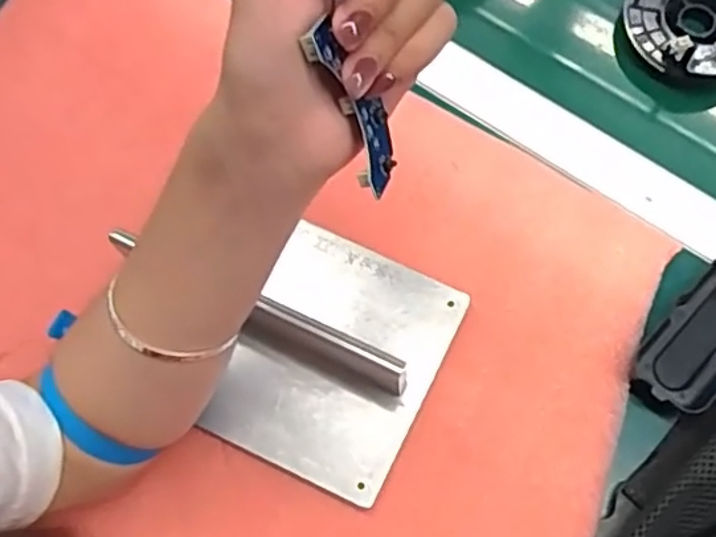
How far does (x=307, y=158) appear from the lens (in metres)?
0.28

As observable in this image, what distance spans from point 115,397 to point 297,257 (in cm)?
14.4

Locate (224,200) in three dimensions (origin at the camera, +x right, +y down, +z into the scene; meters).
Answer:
(-0.050, -0.026, 0.293)

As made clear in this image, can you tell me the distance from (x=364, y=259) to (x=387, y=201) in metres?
0.05

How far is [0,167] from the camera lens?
0.51 meters

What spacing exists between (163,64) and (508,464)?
0.35 meters

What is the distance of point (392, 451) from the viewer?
42.0cm

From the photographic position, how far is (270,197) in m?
0.29

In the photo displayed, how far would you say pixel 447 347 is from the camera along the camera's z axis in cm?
44.7

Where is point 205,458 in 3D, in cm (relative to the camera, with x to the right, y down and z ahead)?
(-8.8, 11.0, 43.5)

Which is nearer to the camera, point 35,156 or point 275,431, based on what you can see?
point 275,431

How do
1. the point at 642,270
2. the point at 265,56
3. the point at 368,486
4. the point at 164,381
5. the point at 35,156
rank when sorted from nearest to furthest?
1. the point at 265,56
2. the point at 164,381
3. the point at 368,486
4. the point at 642,270
5. the point at 35,156

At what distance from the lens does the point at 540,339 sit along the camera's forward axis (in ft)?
1.48

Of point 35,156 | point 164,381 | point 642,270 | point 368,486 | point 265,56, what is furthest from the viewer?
point 35,156

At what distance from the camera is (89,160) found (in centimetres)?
51.0

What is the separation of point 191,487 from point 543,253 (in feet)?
0.84

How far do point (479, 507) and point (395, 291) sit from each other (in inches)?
5.43

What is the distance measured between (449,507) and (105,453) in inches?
7.46

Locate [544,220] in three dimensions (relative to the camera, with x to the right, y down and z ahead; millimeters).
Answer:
(122, -32, 481)

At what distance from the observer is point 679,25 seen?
1.736 feet

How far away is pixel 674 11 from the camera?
0.53 meters

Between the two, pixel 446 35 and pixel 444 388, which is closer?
pixel 446 35

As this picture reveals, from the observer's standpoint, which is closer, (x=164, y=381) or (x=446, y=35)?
(x=446, y=35)
